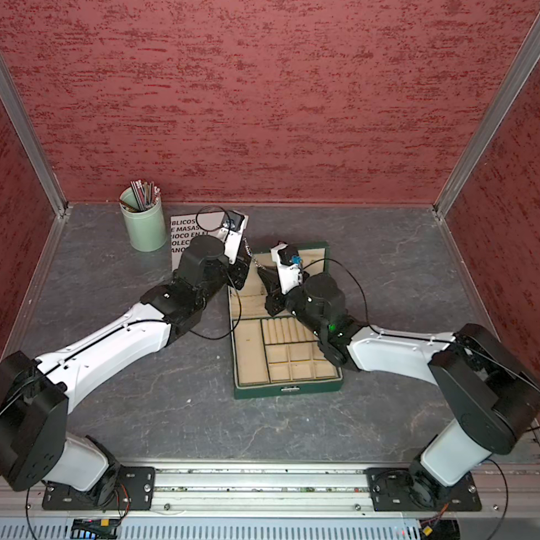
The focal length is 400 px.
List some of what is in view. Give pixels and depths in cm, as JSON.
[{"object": "coloured pencils bunch", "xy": [144, 195], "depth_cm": 106.3}]
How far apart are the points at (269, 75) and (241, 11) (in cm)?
15.3
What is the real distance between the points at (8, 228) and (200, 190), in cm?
53.1
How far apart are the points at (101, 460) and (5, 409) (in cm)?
23.5
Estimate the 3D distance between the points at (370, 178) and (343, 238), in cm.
20.5
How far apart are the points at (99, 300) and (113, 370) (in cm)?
54.0
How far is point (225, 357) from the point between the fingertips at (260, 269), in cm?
22.7
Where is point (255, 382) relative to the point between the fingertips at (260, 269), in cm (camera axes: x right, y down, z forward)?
-1.2, 23.4, -4.2
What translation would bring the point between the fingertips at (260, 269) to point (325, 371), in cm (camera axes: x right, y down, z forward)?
13.7, 21.7, -2.5
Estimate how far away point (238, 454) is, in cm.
79.7
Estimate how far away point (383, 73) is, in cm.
94.3
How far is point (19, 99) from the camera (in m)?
0.988
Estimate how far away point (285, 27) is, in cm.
85.7
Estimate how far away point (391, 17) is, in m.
0.842
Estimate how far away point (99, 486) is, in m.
0.652
